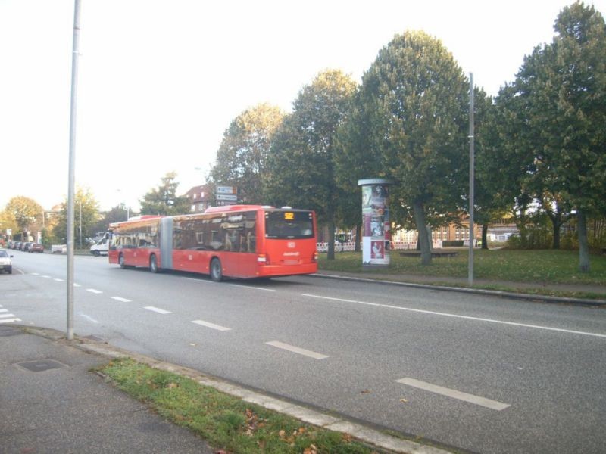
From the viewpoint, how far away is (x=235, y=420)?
4180 millimetres

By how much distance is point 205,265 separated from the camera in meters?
20.1

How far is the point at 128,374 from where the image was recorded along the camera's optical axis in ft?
18.4

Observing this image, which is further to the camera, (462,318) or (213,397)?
(462,318)

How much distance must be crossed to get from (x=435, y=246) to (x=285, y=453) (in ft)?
224

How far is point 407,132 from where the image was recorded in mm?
20594

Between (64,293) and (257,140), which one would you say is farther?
(257,140)

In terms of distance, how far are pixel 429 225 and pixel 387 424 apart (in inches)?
1450

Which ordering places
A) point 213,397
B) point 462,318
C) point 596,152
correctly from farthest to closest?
point 596,152, point 462,318, point 213,397

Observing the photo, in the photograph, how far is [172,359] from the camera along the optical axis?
7188 mm

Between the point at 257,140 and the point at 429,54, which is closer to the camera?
the point at 429,54

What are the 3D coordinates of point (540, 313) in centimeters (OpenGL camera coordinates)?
(507, -185, -1085)

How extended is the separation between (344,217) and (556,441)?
79.3 feet

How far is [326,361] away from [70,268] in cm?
418

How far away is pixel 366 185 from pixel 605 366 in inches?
625

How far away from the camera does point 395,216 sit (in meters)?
34.2

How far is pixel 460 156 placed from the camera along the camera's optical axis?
2050 centimetres

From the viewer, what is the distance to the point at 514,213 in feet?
114

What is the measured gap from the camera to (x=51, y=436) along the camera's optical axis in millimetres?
3986

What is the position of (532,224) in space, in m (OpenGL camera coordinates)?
(19.37, 0.22, -42.94)

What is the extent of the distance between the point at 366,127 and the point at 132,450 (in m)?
20.5

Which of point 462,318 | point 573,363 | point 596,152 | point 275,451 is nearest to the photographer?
point 275,451

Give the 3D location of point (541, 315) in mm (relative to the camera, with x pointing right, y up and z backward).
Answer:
(4920, -1838, -10492)
